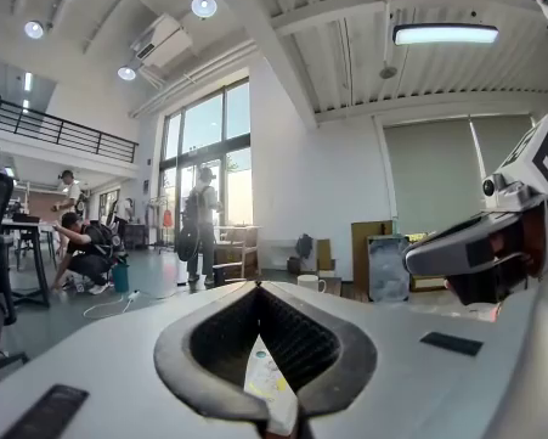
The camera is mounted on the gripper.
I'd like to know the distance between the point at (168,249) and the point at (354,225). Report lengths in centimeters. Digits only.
466.9
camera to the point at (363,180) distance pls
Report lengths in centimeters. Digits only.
288.1
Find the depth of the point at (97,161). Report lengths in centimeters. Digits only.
387.0
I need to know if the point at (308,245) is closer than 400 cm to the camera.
yes
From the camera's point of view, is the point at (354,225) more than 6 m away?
no
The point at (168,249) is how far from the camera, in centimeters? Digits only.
467.5
